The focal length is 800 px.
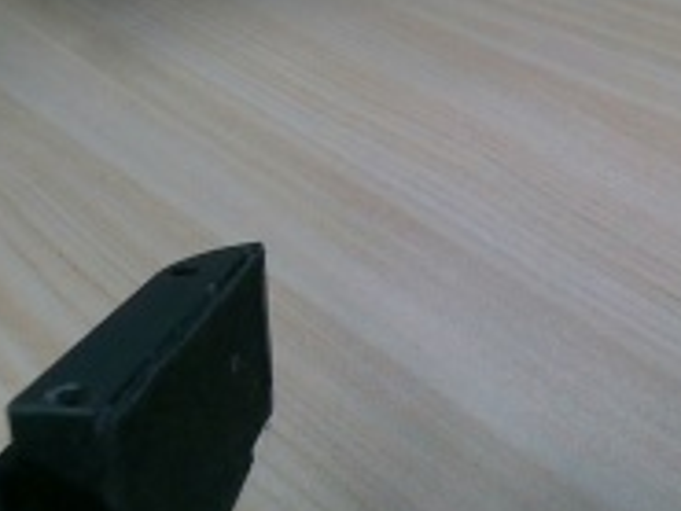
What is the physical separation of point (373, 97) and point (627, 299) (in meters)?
0.08

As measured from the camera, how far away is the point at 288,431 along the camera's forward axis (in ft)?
0.48

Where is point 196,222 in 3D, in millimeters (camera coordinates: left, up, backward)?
(30, 7, -181)

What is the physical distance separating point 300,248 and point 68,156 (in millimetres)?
66

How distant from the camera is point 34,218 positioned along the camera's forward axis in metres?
0.19

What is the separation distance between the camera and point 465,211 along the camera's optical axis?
0.17 m

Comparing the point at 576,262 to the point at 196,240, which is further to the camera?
the point at 196,240

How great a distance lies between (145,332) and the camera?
0.08 metres

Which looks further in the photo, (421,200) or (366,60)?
(366,60)

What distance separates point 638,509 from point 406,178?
0.09 metres

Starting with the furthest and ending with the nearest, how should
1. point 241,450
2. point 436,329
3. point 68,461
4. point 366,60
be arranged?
point 366,60 → point 436,329 → point 241,450 → point 68,461

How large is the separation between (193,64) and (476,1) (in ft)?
0.25

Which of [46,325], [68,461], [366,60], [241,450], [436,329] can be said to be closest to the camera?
[68,461]

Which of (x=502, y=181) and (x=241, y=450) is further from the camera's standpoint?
(x=502, y=181)

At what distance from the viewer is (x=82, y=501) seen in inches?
2.81

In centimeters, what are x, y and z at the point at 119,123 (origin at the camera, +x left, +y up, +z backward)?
(5.2, 3.2, -20.5)

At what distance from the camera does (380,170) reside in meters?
0.18

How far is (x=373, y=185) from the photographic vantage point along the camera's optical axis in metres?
0.18

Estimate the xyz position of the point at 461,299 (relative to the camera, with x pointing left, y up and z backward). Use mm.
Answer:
(-24, -9, -156)

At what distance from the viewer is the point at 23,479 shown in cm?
7.2

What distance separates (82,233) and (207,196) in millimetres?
27

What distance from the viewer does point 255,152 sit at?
190 mm

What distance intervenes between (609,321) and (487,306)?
0.02 m
